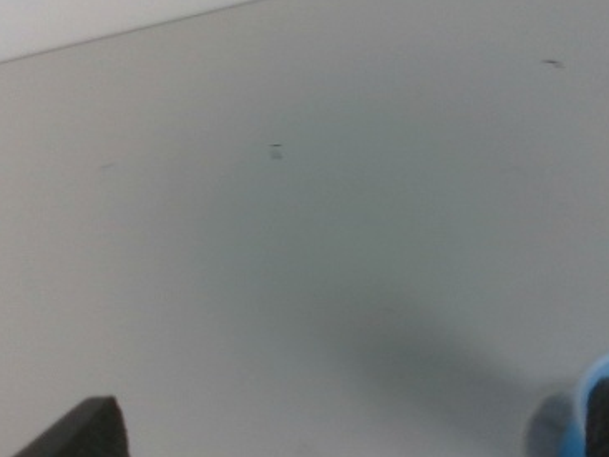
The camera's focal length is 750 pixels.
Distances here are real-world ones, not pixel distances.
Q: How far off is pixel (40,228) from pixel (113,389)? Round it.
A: 0.13m
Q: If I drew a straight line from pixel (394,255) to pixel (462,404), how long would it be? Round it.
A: 0.11m
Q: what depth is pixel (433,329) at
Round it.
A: 0.44m
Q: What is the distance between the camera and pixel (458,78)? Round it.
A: 0.57m
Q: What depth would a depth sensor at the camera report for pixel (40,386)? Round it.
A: 0.43m
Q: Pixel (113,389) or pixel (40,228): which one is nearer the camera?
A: pixel (113,389)
